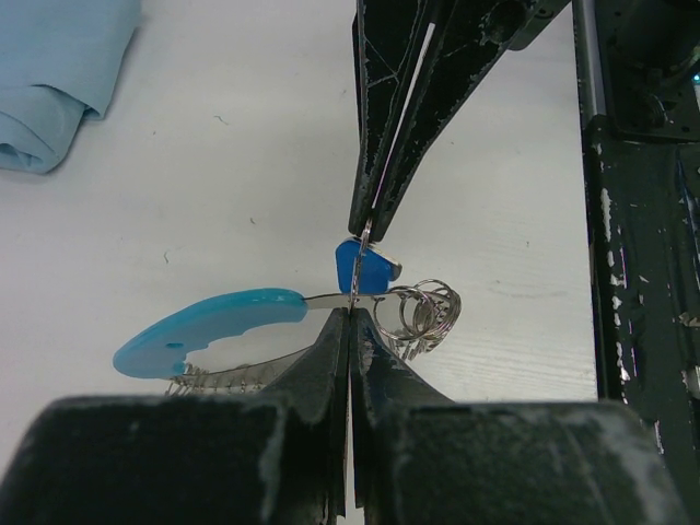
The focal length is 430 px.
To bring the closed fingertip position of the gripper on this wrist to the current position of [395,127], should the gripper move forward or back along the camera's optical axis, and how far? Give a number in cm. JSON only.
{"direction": "back", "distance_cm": 3.5}

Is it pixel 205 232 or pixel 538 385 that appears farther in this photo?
pixel 205 232

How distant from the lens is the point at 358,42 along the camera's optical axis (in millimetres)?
106

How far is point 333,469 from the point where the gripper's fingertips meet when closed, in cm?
9.5

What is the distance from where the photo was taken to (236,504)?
1.14 inches

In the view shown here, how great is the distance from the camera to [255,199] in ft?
1.092

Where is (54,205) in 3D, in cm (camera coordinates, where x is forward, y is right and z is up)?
(33.5, -24.0, 4.5)

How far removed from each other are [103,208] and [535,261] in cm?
33.1

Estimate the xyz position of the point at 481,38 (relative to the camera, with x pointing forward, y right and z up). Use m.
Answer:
(0.095, 0.028, 0.050)

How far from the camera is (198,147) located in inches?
14.04

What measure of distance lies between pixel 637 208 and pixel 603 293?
79mm

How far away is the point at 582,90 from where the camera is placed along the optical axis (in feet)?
1.241

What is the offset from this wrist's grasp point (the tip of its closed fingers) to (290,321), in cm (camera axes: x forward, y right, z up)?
(0.2, -2.1, -0.2)

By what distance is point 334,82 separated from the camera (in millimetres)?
385

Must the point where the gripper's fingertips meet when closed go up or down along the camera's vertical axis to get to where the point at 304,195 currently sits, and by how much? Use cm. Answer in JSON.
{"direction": "up", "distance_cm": 7.1}

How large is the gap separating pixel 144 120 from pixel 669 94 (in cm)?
45.0

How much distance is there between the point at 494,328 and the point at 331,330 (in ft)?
0.637

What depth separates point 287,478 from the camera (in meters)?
0.037

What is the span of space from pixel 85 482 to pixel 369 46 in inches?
3.95

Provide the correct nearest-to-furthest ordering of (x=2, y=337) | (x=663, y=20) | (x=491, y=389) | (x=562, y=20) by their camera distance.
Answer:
(x=491, y=389)
(x=2, y=337)
(x=663, y=20)
(x=562, y=20)

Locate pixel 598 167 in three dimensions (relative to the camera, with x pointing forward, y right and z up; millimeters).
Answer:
(337, 193, 75)

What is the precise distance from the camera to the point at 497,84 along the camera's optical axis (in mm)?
380

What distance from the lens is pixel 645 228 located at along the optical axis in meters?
0.312

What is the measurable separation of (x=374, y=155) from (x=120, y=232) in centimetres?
27.4

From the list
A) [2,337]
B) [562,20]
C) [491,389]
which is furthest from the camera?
[562,20]

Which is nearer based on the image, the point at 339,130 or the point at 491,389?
the point at 491,389
